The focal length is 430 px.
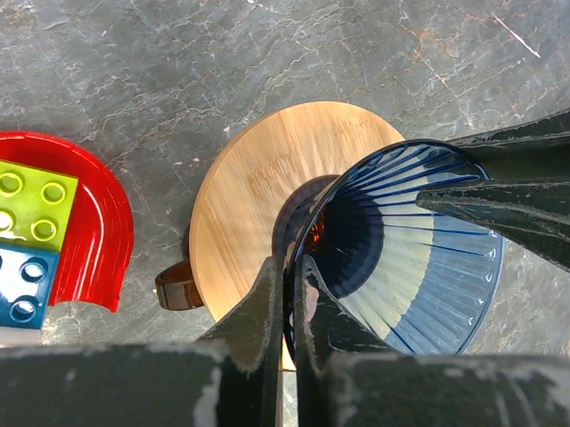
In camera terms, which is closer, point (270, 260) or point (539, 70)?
point (270, 260)

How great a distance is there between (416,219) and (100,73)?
0.179 metres

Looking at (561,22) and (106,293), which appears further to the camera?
(561,22)

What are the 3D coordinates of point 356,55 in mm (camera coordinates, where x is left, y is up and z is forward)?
(-50, 108, 291)

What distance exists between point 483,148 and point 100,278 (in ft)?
0.608

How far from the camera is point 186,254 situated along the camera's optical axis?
25.9 centimetres

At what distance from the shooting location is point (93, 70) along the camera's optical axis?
0.226 meters

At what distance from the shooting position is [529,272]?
39.8cm

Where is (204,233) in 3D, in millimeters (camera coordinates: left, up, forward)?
(31, -8, 164)

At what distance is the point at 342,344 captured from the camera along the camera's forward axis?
0.248 ft

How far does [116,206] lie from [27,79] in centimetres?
7.8

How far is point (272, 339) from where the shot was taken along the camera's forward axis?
0.260 ft

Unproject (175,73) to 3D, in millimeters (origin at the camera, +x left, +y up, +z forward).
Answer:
(62, 80, 243)

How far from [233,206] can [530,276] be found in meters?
0.351

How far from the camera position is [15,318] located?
0.561ft

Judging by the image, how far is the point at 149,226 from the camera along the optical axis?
0.248 metres

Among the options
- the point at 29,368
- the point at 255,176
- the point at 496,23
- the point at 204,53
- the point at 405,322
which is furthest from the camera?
the point at 496,23

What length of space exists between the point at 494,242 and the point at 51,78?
0.229 meters

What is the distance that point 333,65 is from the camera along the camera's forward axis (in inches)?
11.19

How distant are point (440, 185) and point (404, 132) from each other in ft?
0.566

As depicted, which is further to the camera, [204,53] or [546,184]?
[204,53]

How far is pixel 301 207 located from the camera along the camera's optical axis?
17.4cm

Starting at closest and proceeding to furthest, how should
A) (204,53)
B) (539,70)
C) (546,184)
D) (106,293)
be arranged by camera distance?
(546,184), (106,293), (204,53), (539,70)
